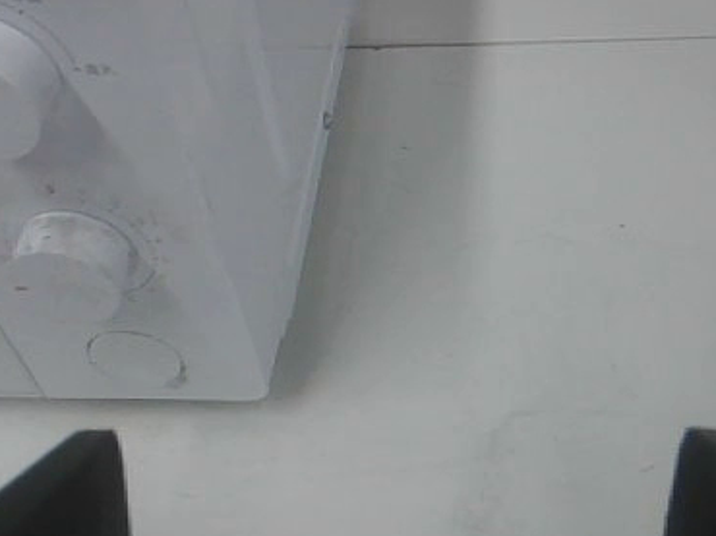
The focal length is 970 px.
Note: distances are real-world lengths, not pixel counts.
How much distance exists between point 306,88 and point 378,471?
0.584ft

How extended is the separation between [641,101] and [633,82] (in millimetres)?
17

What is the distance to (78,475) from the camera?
106 mm

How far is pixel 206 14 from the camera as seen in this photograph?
0.985ft

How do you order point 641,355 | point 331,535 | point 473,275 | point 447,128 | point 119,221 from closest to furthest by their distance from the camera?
point 119,221 < point 331,535 < point 641,355 < point 473,275 < point 447,128

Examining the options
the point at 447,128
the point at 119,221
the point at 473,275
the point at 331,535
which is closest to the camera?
the point at 119,221

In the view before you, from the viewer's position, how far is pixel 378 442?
38.8cm

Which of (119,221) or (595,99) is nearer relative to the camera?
(119,221)

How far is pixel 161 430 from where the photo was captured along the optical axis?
1.327 feet

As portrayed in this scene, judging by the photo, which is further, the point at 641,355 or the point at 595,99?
the point at 595,99

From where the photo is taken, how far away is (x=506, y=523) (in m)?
0.359

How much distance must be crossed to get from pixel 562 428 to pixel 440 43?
0.264 m

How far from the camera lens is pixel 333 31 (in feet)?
1.664

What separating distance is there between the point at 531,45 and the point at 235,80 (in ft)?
0.872

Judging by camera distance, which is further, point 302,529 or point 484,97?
point 484,97

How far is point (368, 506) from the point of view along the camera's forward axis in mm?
370

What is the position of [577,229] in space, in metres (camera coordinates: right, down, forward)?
(0.104, -0.018, 0.452)

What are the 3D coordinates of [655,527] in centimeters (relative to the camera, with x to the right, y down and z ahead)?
(10.8, 9.4, 35.1)

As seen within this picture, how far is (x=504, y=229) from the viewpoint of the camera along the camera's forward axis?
45.7cm

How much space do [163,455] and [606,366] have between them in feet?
0.608

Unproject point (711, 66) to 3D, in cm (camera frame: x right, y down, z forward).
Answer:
(19.1, -10.9, 51.7)

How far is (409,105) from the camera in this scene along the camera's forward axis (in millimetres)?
524
